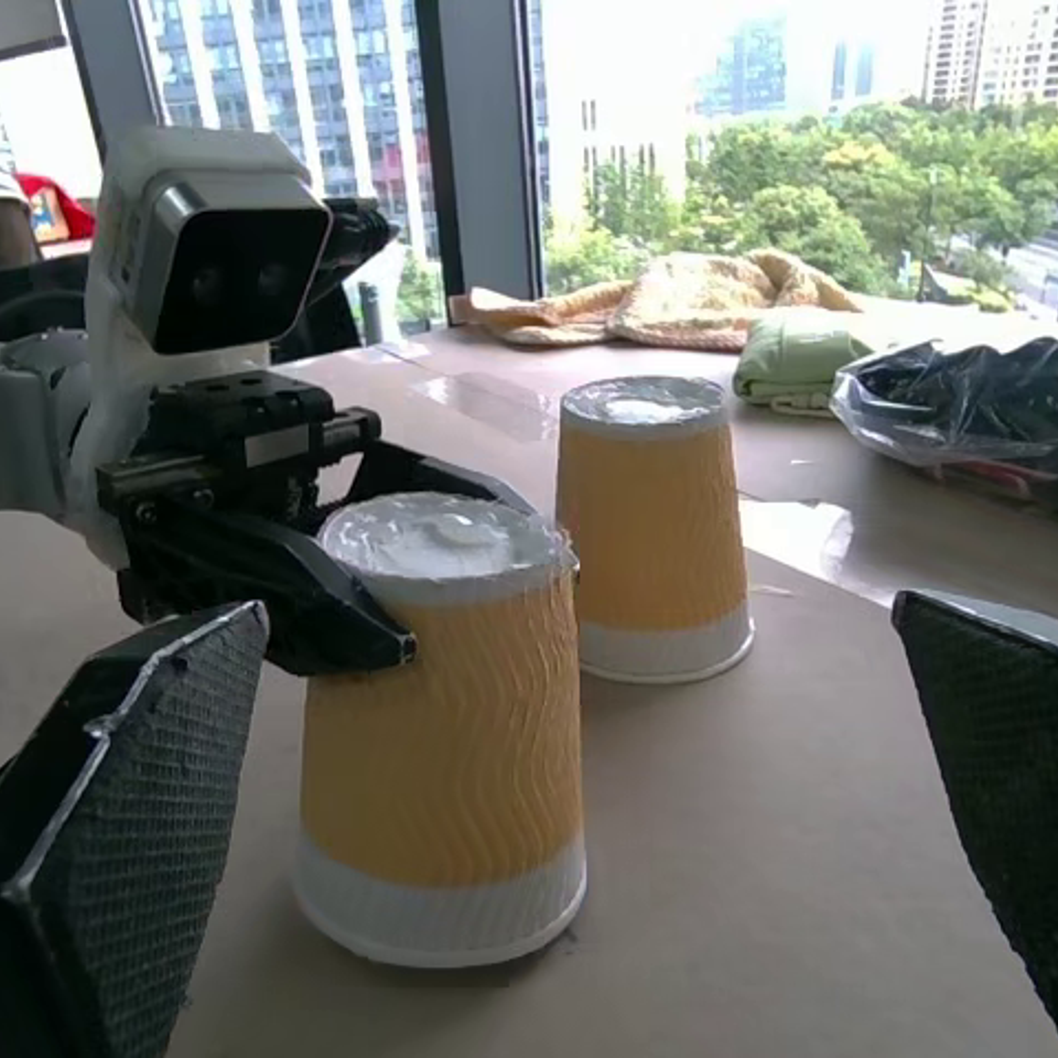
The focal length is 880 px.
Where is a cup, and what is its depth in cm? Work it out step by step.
Position in the image: (444, 858)
Edges: (440, 497), (440, 966)
Span in pixels = 966 - 497 = 469 px
Actual span ≈ 10.4 cm
Distance from the camera = focal length * actual span / span in pixels = 880 * 10.4 / 469 = 19.5 cm
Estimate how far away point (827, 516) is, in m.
0.38
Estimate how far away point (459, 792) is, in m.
0.18
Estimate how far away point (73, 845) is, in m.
0.06
